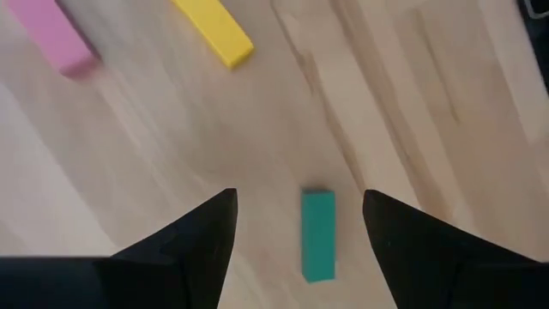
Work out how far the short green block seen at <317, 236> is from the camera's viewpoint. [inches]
Around 8.6 inches.

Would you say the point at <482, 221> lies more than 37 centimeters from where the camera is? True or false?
false

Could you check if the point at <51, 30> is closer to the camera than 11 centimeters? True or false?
false

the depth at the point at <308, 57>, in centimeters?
Close to 22.6 centimeters.

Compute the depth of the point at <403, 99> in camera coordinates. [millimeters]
Close to 248 millimeters.

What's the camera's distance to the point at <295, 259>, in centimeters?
23.2 centimeters or so.

